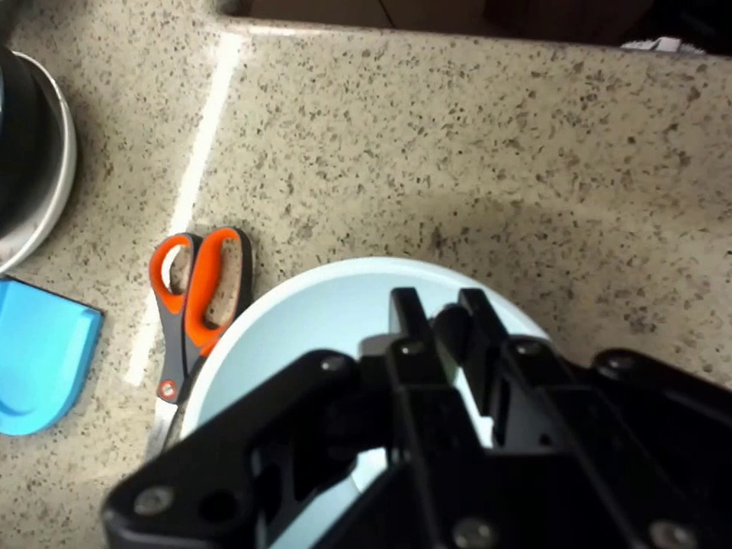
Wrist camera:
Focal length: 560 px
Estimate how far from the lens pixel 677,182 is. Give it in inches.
11
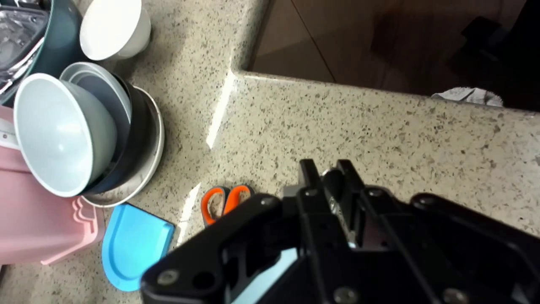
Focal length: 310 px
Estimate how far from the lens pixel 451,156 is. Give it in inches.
12
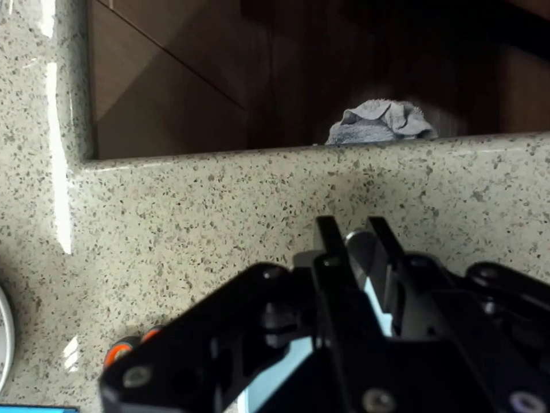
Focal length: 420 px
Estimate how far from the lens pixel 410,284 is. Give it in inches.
5
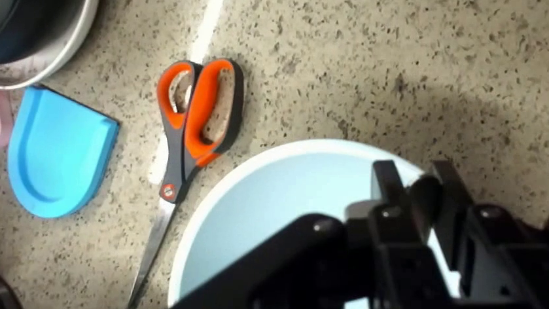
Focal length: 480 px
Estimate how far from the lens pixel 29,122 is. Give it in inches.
18
